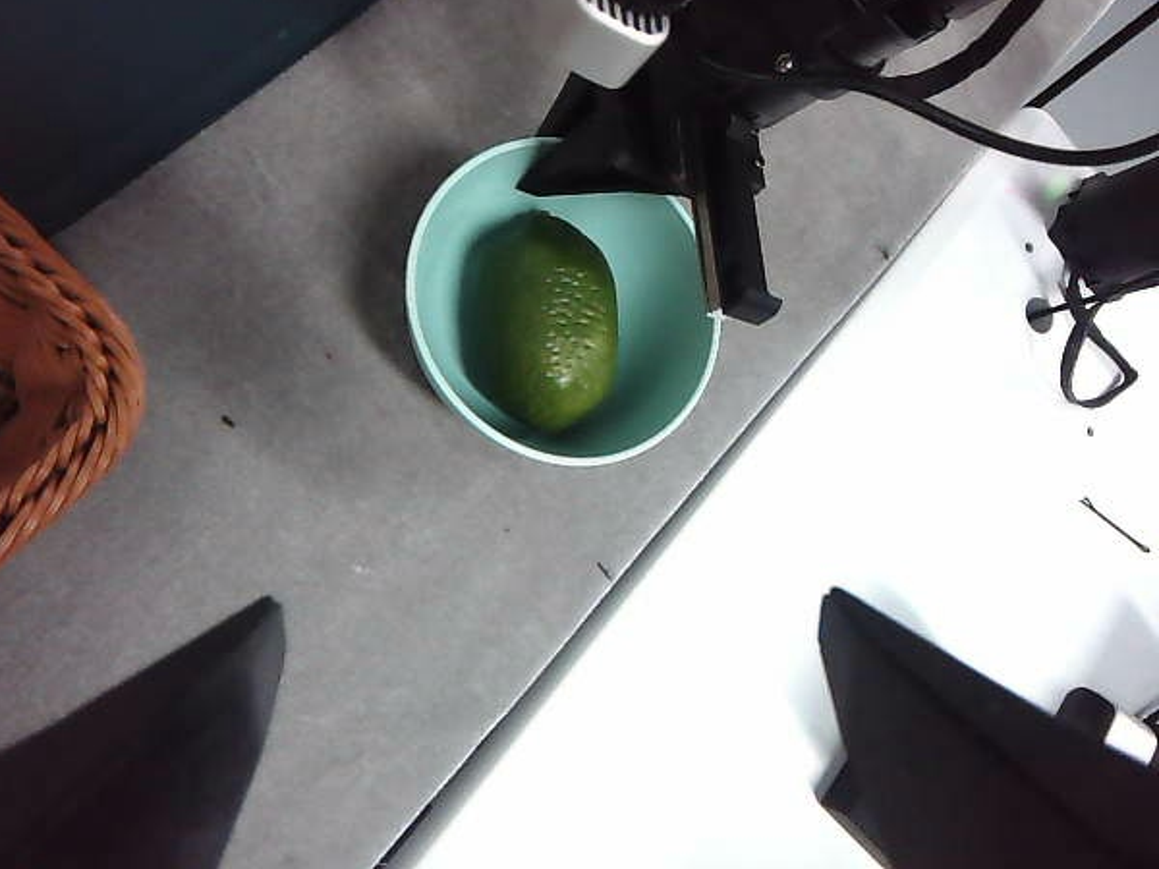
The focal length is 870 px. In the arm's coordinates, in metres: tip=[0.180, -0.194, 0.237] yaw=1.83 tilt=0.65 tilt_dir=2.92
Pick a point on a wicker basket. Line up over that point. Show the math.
Wicker basket: pixel (20, 387)
Going straight down, the gripper lands at: (364, 604)
Offset right in the image ≈ -0.113 m
Offset up in the image ≈ 0.068 m
Image right, in the arm's axes = (cos(yaw), sin(yaw)) = (cos(1.83), sin(1.83)) = (-0.256, 0.967)
Image up, in the arm's axes = (-sin(yaw), cos(yaw)) = (-0.967, -0.256)
Move = offset right × image right + offset up × image up = -0.113 × (-0.256, 0.967) + 0.068 × (-0.967, -0.256) = (-0.037, -0.127) m
Target = tip + move = (0.180, -0.194) + (-0.037, -0.127) = (0.143, -0.321) m
Distance to move = √((-0.037)² + (-0.127)²) = 0.132 m
Lined up already (within 0.02 m)? 0.132 ≥ 0.02, so no
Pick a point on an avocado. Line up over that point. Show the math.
Avocado: pixel (551, 319)
Going straight down, the gripper lands at: (364, 604)
Offset right in the image ≈ 0.056 m
Offset up in the image ≈ 0.100 m
Image right, in the arm's axes = (cos(yaw), sin(yaw)) = (cos(1.83), sin(1.83)) = (-0.256, 0.967)
Image up, in the arm's axes = (-sin(yaw), cos(yaw)) = (-0.967, -0.256)
Move = offset right × image right + offset up × image up = 0.056 × (-0.256, 0.967) + 0.100 × (-0.967, -0.256) = (-0.111, 0.029) m
Target = tip + move = (0.180, -0.194) + (-0.111, 0.029) = (0.069, -0.165) m
Distance to move = √((-0.111)² + 0.029²) = 0.115 m
Lined up already (within 0.02 m)? 0.115 ≥ 0.02, so no
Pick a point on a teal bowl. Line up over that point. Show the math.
Teal bowl: pixel (422, 298)
Going straight down, the gripper lands at: (364, 604)
Offset right in the image ≈ 0.011 m
Offset up in the image ≈ 0.108 m
Image right, in the arm's axes = (cos(yaw), sin(yaw)) = (cos(1.83), sin(1.83)) = (-0.256, 0.967)
Image up, in the arm's axes = (-sin(yaw), cos(yaw)) = (-0.967, -0.256)
Move = offset right × image right + offset up × image up = 0.011 × (-0.256, 0.967) + 0.108 × (-0.967, -0.256) = (-0.107, -0.017) m
Target = tip + move = (0.180, -0.194) + (-0.107, -0.017) = (0.073, -0.211) m
Distance to move = √((-0.107)² + (-0.017)²) = 0.108 m
Lined up already (within 0.02 m)? 0.108 ≥ 0.02, so no
